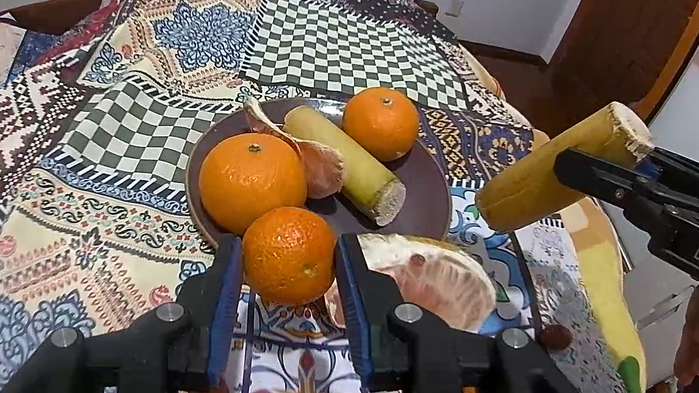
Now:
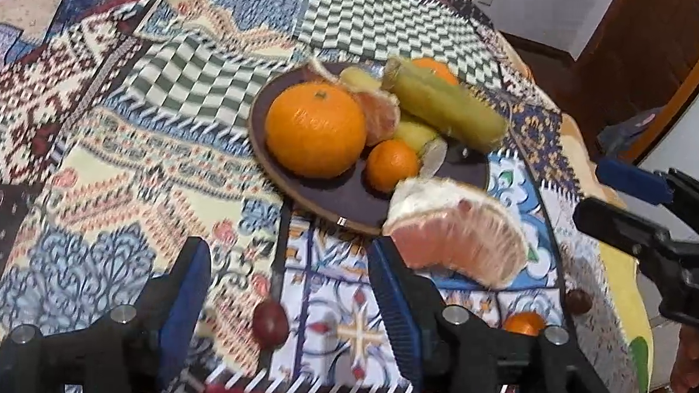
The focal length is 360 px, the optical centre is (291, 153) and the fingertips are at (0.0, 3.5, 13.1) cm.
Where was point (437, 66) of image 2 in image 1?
[394, 95]
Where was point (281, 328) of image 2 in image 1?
out of view
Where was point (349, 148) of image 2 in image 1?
[285, 204]
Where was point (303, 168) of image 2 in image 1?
[239, 227]
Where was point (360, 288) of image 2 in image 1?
[307, 350]
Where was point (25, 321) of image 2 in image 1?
out of view
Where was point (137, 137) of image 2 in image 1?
[74, 199]
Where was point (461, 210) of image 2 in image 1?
[413, 266]
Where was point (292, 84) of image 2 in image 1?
[228, 135]
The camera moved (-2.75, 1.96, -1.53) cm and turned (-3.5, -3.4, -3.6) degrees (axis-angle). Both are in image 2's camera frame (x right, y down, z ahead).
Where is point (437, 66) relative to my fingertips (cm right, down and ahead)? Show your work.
Same point in image 1: (394, 95)
Lens distortion: too large to triangulate
Estimated depth ≈ 28.2 cm
Right of the camera ≈ 12.4 cm
Down from the camera ≈ -7.4 cm
From the fingertips = (right, down, depth) - fingertips = (12.4, -7.4, 28.2) - (0.0, 3.5, 13.1) = (12.4, -10.9, 15.1) cm
Is that point where the fingertips would close? no
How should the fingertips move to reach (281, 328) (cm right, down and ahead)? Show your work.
Same point in image 1: out of view, so can't triangulate
Estimated depth ≈ 16.4 cm
Right of the camera ≈ -0.5 cm
Down from the camera ≈ 8.7 cm
From the fingertips = (right, down, depth) - fingertips = (-0.5, 8.7, 16.4) - (0.0, 3.5, 13.1) = (-0.5, 5.2, 3.3) cm
Is that point where the fingertips would close? no
